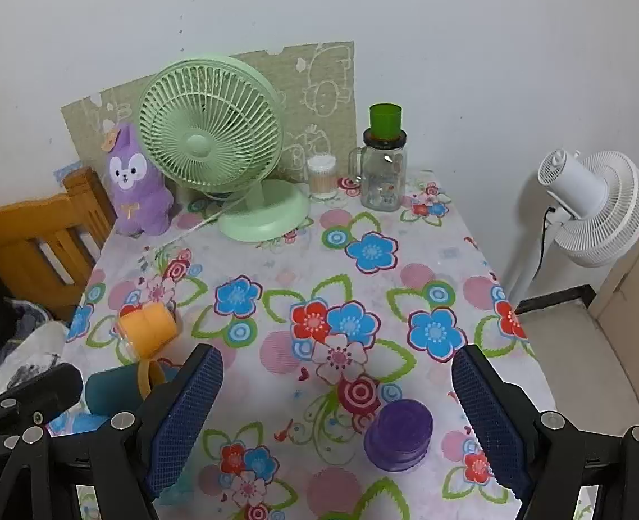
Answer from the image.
Question: Of the point at (x=112, y=428) and the white fan at (x=592, y=210), which is a longer way from the camera?
Answer: the white fan at (x=592, y=210)

Question: Work out whether the point at (x=348, y=408) or the point at (x=122, y=251) is the more distant one.
Answer: the point at (x=122, y=251)

Question: Is it the point at (x=400, y=80) or the point at (x=464, y=213) that's closer to the camera?
Answer: the point at (x=400, y=80)

Question: i need the depth for the point at (x=591, y=390)
I need it in centimetres.
Answer: approximately 95.6 cm

